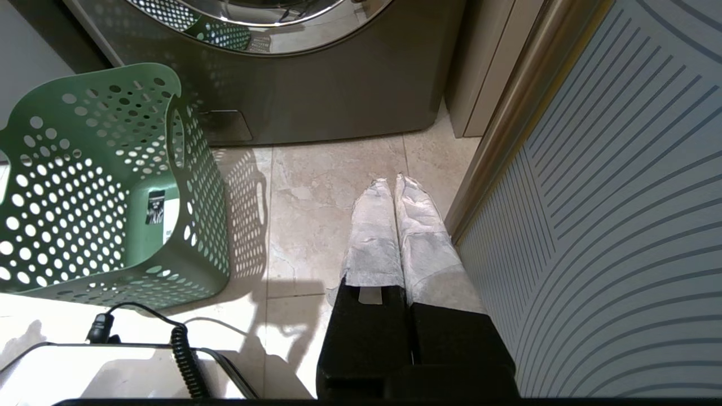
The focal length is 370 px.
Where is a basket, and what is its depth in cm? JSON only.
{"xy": [84, 168], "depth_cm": 71.2}
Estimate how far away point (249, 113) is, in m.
0.80
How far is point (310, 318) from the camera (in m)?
0.73
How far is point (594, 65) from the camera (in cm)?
27.0
